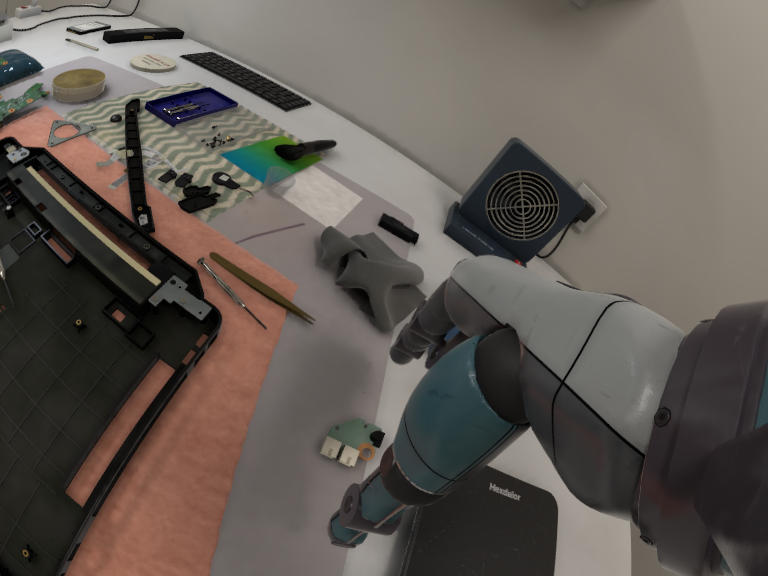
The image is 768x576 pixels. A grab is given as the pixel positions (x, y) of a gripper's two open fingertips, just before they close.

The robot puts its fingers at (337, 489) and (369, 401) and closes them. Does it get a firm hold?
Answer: Yes

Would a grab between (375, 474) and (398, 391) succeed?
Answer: No

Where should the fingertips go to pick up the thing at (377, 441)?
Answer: [[337, 490], [365, 399]]

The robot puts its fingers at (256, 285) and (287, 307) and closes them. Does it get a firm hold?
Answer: No

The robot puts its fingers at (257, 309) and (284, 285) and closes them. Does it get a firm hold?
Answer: Yes

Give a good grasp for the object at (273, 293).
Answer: [[261, 307], [281, 285]]

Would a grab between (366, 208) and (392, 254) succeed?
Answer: No

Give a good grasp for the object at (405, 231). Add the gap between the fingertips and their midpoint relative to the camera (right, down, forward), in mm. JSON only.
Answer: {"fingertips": [[382, 210], [410, 255]], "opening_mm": 83, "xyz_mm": [16, -76, 454]}

